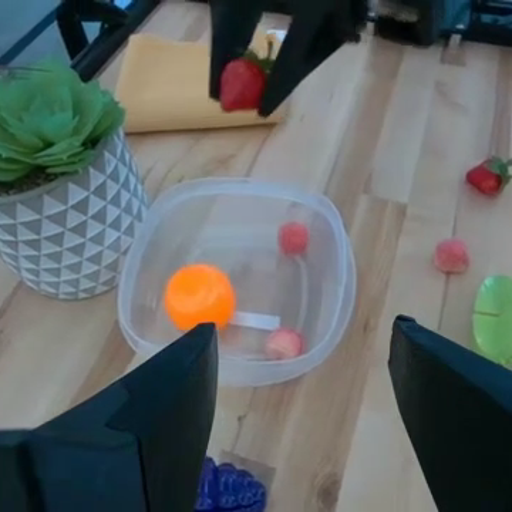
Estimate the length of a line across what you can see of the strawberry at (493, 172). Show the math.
True size ≈ 3.2 cm
Opposite edges: (489, 159), (499, 192)
Size in pixels = √((499 - 489)² + (192 - 159)²) = 34 px
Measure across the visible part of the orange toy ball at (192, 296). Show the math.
True size ≈ 5.1 cm
Opposite edges: (164, 299), (233, 293)
Size in pixels = √((233 - 164)² + (299 - 293)²) = 69 px
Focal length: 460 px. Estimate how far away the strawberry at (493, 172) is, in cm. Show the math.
Distance from the camera = focal length · true size / size in pixels = 460 · 3.2 / 34 = 43.3 cm
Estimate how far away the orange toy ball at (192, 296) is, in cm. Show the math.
Distance from the camera = focal length · true size / size in pixels = 460 · 5.1 / 69 = 34.0 cm
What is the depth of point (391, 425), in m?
0.324
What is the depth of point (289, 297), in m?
0.383
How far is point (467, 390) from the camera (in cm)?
7.2
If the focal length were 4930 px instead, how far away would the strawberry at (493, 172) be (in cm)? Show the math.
Distance from the camera = focal length · true size / size in pixels = 4930 · 3.2 / 34 = 464.0 cm
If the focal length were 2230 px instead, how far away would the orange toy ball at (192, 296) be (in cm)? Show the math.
Distance from the camera = focal length · true size / size in pixels = 2230 · 5.1 / 69 = 164.8 cm
